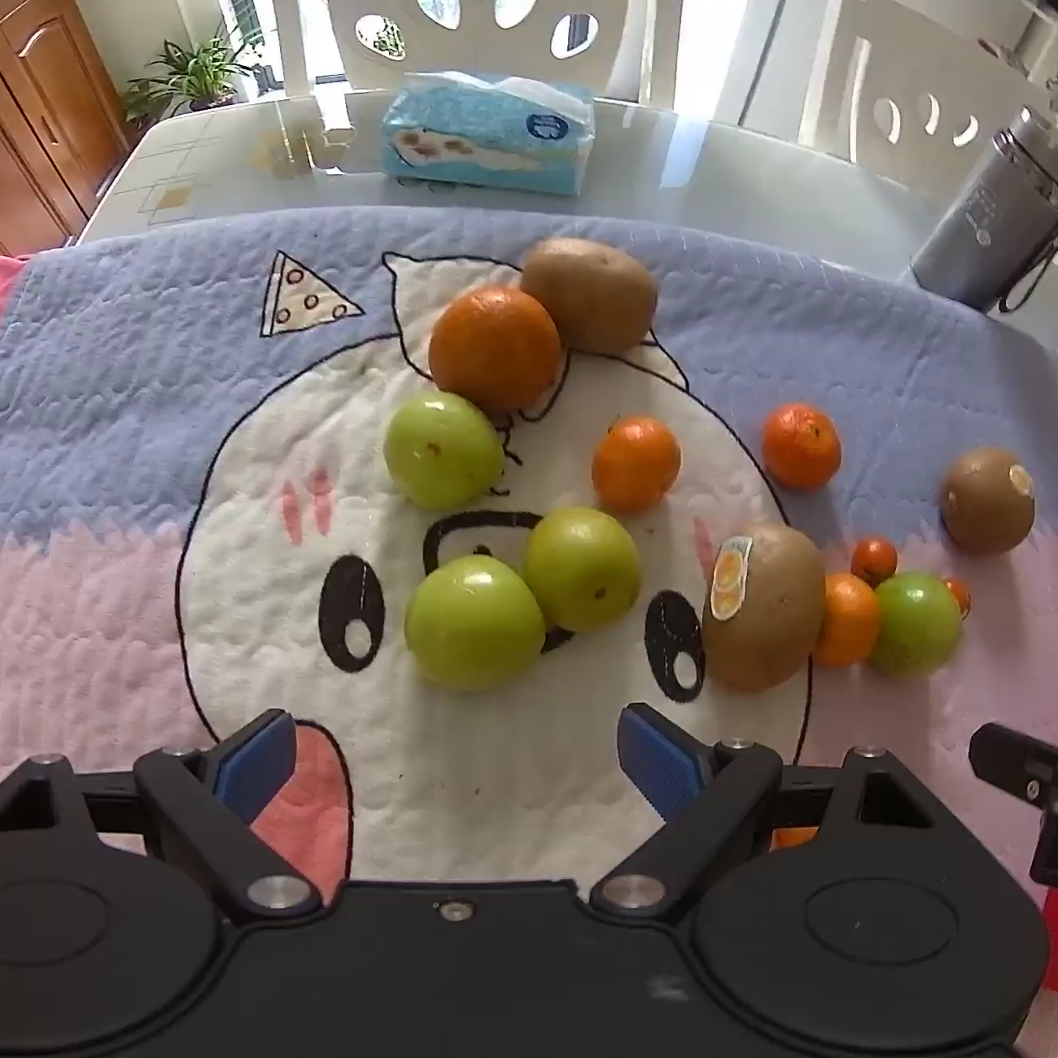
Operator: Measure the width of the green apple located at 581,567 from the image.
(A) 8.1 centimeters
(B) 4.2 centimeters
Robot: B
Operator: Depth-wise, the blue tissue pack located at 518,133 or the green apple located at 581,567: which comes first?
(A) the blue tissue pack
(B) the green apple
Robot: B
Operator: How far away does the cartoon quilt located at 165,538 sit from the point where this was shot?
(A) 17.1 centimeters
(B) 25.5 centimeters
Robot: B
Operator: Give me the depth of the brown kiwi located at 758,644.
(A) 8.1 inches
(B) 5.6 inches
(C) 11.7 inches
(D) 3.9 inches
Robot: A
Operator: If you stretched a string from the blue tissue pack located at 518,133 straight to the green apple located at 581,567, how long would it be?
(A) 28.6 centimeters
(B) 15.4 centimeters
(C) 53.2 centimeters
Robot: A
